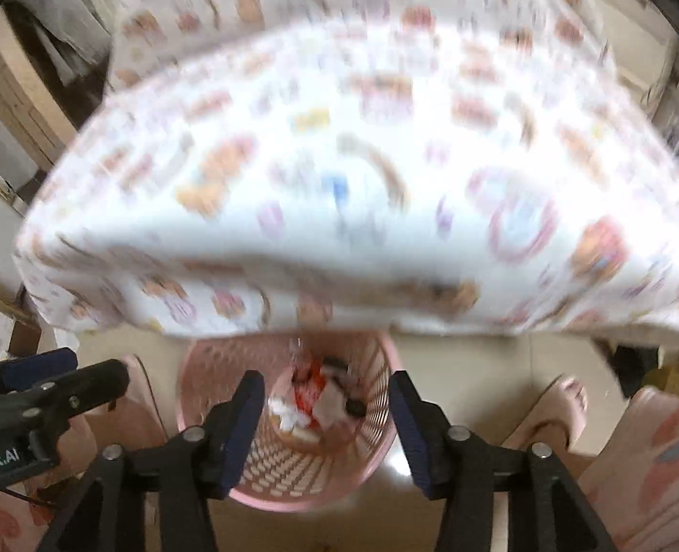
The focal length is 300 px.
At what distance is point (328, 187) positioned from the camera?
0.094 meters

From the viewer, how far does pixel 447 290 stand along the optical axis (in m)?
0.103

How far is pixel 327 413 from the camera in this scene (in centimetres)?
43.4

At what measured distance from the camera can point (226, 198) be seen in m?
0.098

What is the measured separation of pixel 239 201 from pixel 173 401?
21.62 inches

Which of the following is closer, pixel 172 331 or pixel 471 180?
pixel 471 180

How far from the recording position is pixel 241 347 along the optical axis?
373 millimetres

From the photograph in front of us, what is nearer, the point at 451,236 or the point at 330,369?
the point at 451,236

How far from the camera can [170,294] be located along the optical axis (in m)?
0.177

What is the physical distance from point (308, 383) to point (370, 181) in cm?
42.9

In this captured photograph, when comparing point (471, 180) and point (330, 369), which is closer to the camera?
point (471, 180)

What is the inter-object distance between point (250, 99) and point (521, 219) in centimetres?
14.5

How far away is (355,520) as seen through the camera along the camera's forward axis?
0.354 metres

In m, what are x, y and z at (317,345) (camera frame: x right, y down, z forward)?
(-0.036, 0.113, 0.470)

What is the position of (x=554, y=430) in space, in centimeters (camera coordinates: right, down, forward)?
(34.2, 22.9, 32.1)

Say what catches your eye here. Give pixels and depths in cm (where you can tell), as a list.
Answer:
- pink perforated waste basket (377, 386)
- white tablecloth (353, 179): 9.4 cm

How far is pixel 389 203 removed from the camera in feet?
0.292

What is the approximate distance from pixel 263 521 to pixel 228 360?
0.309 metres
